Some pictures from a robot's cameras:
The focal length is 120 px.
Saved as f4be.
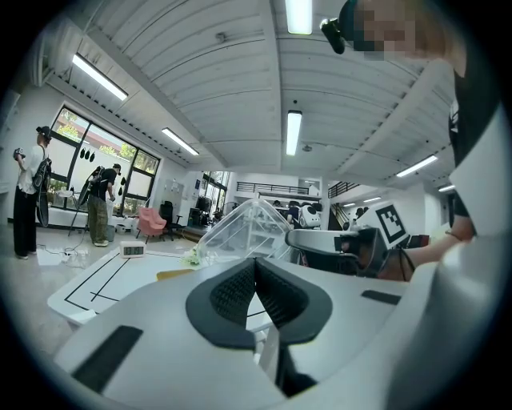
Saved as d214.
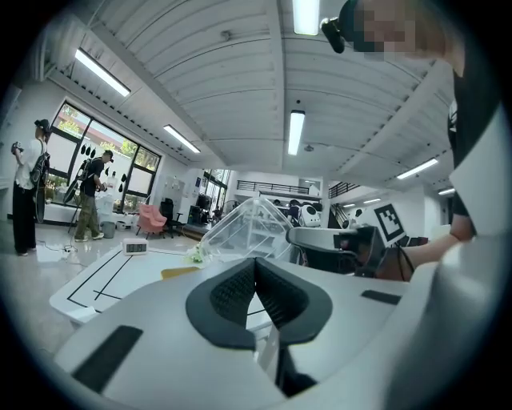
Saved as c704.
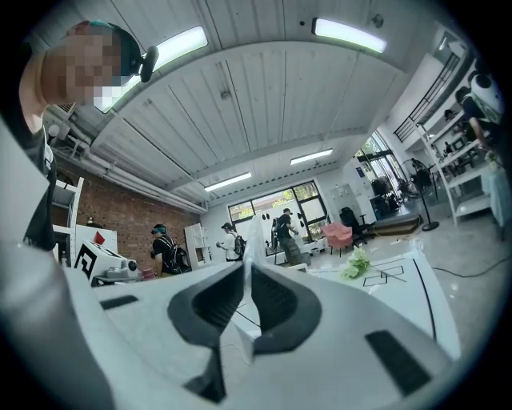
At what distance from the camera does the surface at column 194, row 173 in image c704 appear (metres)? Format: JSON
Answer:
{"value_m": 2.72}
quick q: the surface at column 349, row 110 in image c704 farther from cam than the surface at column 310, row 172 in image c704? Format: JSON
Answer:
{"value": false}
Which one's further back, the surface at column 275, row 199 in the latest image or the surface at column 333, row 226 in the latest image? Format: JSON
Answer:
{"value": "surface at column 275, row 199 in the latest image"}
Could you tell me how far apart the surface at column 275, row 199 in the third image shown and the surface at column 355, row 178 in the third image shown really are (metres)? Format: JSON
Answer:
{"value_m": 3.09}
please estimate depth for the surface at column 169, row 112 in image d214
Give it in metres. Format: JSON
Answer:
{"value_m": 1.77}
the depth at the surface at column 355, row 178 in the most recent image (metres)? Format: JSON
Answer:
{"value_m": 3.54}
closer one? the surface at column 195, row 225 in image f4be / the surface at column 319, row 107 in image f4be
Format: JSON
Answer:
{"value": "surface at column 319, row 107 in image f4be"}
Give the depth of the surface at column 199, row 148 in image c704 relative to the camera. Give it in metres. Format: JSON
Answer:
{"value_m": 2.09}
